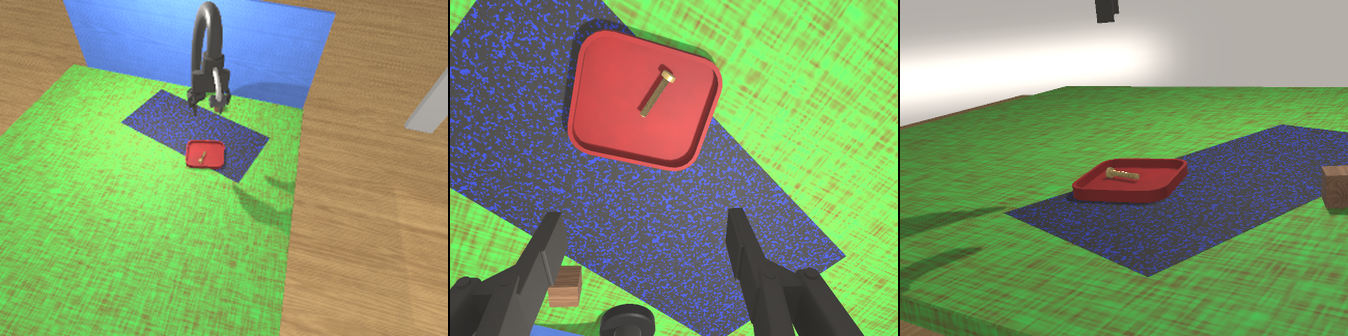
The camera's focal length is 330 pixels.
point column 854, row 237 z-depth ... 508mm
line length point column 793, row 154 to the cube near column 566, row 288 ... 349mm
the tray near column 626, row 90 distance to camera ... 354mm
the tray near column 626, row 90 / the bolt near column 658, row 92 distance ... 36mm
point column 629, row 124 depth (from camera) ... 373mm
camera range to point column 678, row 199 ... 435mm
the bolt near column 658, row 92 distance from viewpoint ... 348mm
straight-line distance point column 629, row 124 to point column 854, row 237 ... 393mm
